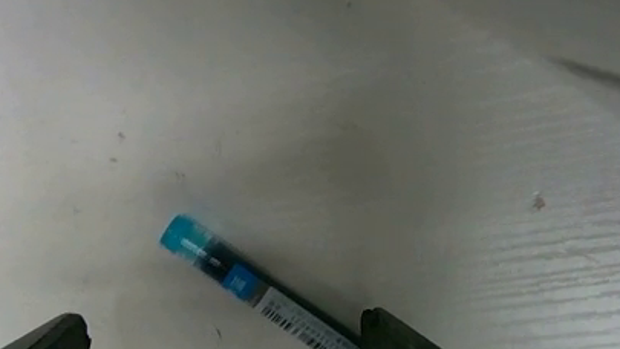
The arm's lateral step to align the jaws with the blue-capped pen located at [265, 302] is 1.0 centimeters to the right.
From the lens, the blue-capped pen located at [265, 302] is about 15.2 centimeters away.
